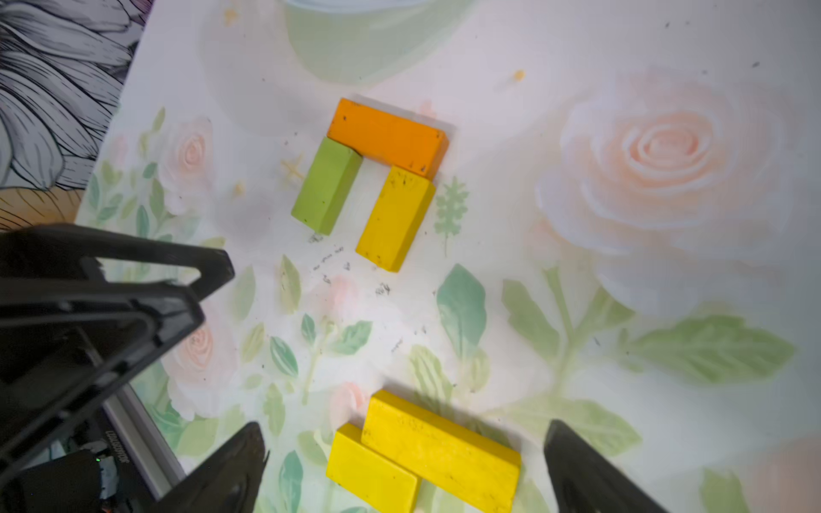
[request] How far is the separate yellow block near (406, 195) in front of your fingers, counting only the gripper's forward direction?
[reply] 0.12 metres
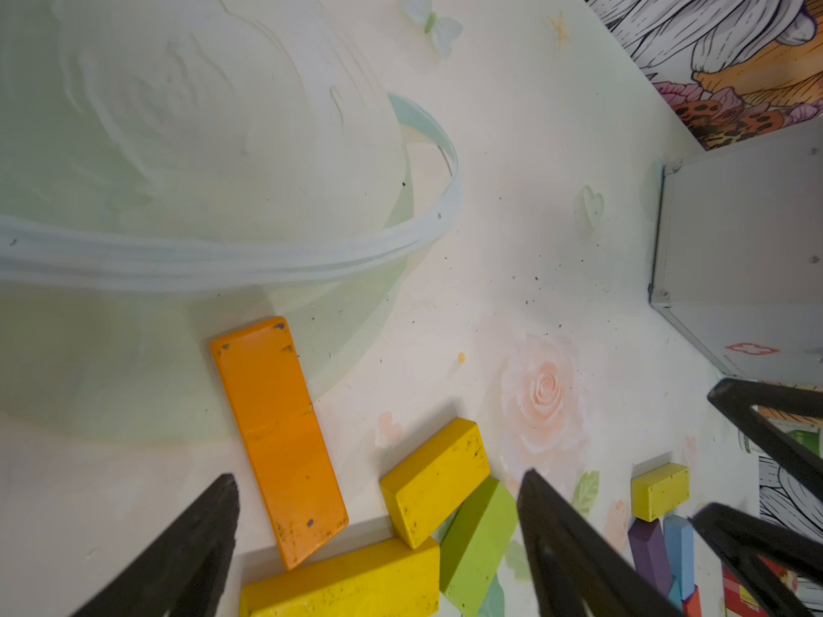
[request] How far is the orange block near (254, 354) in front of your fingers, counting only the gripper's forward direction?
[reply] 0.05 metres
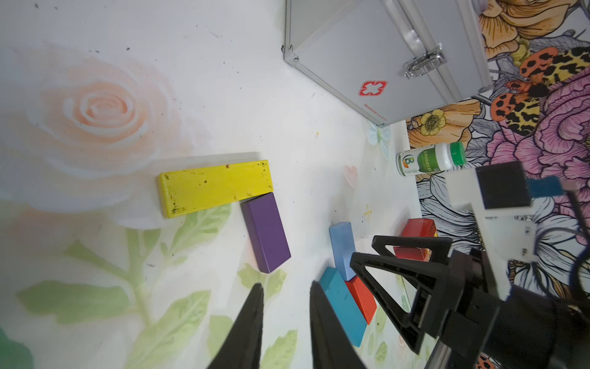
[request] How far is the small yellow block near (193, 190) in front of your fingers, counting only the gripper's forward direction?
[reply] 0.07 metres
